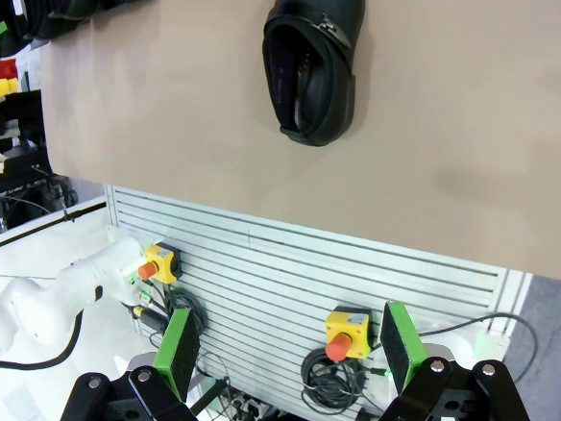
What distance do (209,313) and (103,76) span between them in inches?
24.47

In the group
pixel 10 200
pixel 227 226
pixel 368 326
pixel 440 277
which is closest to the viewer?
pixel 440 277

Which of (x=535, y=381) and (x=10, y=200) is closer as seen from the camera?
(x=535, y=381)

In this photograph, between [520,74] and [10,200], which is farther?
[10,200]

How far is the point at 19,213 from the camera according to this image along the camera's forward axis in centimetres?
272.9

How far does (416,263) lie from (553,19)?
423 millimetres

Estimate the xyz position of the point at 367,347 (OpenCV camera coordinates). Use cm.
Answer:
(15.6, 24.6, 58.4)

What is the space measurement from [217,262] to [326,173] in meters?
0.44

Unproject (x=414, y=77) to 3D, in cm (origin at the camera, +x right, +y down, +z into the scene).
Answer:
(14.4, -14.4, 34.0)

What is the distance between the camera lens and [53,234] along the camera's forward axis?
102.2 centimetres

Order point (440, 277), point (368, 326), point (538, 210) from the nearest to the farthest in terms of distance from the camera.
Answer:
point (538, 210) → point (440, 277) → point (368, 326)

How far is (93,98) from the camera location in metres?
0.63

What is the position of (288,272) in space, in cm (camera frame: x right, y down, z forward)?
(1.6, 12.3, 69.1)

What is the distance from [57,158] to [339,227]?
2.535 ft

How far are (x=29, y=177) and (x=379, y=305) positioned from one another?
296.2 cm

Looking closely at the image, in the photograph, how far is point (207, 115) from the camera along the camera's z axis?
49.5 cm

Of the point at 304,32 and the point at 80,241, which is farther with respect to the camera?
the point at 80,241

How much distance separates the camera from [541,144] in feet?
0.95

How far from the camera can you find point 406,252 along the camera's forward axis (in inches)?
21.64

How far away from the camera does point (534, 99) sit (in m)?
0.28

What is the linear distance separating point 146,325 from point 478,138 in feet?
3.52

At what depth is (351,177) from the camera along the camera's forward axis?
0.42 m

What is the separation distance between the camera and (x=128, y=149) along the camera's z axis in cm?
61.6
